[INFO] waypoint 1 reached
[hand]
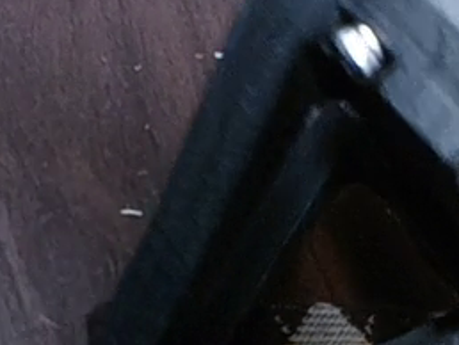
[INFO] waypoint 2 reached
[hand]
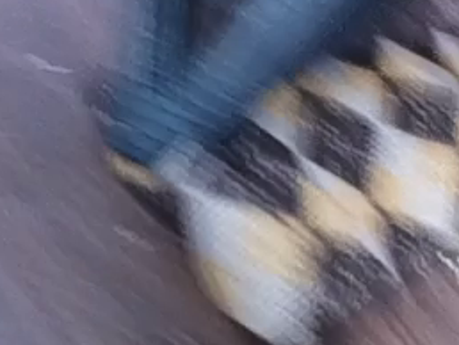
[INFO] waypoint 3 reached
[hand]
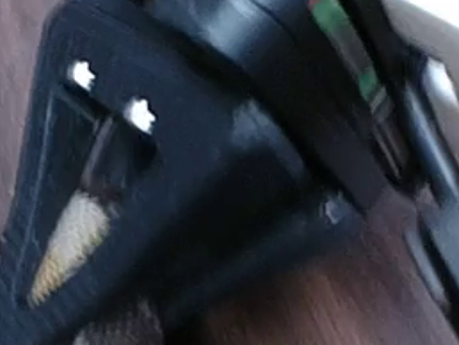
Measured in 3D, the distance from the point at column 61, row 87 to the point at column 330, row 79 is 5.8 cm.
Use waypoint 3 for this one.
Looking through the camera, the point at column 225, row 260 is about 12.0 cm away.
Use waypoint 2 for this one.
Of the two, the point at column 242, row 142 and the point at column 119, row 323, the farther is the point at column 242, row 142.
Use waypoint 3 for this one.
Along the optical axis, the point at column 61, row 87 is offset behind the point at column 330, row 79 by 2.7 cm.
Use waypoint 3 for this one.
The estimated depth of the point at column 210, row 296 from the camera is 12.4 cm.
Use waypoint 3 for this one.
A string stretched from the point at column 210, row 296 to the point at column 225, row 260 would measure 0.9 cm.
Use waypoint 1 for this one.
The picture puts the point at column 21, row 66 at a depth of 13.1 cm.
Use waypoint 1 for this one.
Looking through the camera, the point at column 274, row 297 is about 11.9 cm away.
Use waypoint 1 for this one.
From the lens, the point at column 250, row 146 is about 6.8 cm away.
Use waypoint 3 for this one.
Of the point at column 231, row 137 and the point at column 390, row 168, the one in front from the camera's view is the point at column 231, row 137.
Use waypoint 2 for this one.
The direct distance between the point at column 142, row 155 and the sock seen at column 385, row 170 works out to 6.5 cm.
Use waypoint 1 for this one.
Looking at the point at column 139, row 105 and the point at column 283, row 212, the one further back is the point at column 139, row 105.
